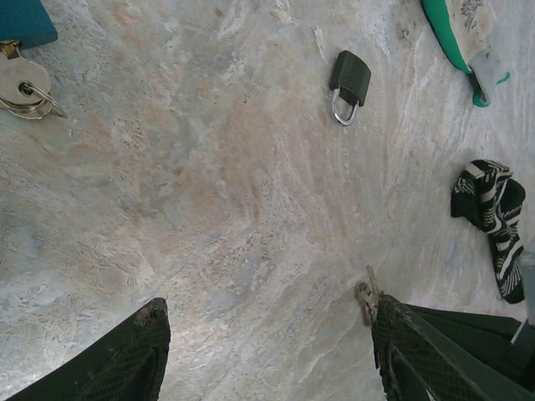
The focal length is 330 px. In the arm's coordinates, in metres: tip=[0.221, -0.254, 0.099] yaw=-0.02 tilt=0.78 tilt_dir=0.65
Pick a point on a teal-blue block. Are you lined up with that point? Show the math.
Teal-blue block: pixel (23, 21)
Spot straight below the gripper: (161, 263)
Error right in the image: about -0.055 m
Error up in the image: about 0.102 m
Image right, in the arm's axes = (cos(yaw), sin(yaw)) = (cos(-0.02), sin(-0.02)) = (1.000, -0.020)
Image up, in the arm's axes = (-sin(yaw), cos(yaw)) = (0.020, 1.000)
Move = error right * image right + error up * image up = -0.055 * (1.000, -0.020) + 0.102 * (0.020, 1.000) = (-0.053, 0.103) m
New position = tip + move = (0.221, -0.254) + (-0.053, 0.103) = (0.168, -0.151) m
Length of the move = sqrt((-0.053)^2 + 0.103^2) = 0.116 m
Lined up (within 0.02 m)? 0.116 >= 0.02, so no
